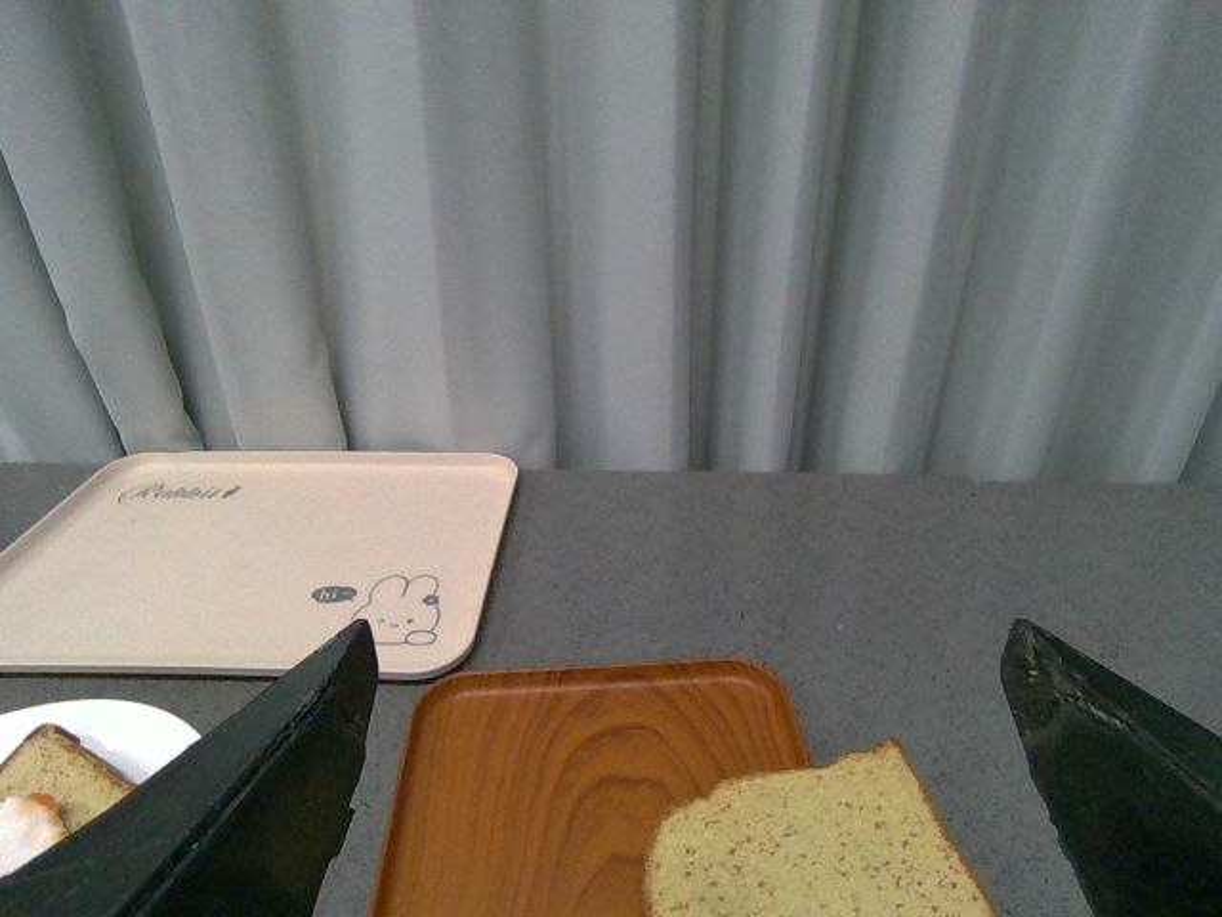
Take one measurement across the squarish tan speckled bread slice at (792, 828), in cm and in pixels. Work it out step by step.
True size ~ 13.3 cm
Edges: (657, 828), (948, 828)
Apparent size = 948 - 657 = 291 px
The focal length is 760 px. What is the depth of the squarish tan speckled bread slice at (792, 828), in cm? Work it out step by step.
Distance = focal length * true size / apparent size = 760 * 13.3 / 291 = 34.7 cm
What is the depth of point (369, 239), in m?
0.58
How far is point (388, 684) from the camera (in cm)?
46.5
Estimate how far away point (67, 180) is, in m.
0.55
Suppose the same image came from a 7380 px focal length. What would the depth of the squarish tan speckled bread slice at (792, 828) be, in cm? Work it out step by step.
Distance = focal length * true size / apparent size = 7380 * 13.3 / 291 = 337.3 cm
